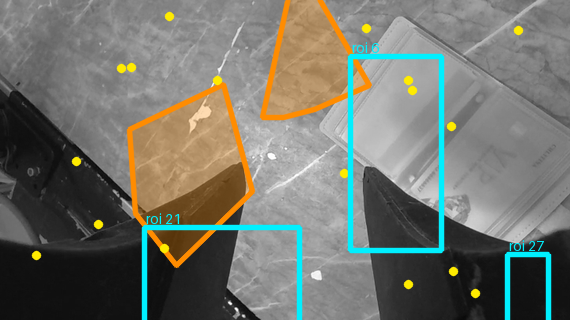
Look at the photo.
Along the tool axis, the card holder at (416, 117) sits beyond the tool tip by 81 millimeters.
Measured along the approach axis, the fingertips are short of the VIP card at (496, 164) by 46 millimeters.
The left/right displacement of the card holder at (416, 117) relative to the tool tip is 77 millimeters to the right.
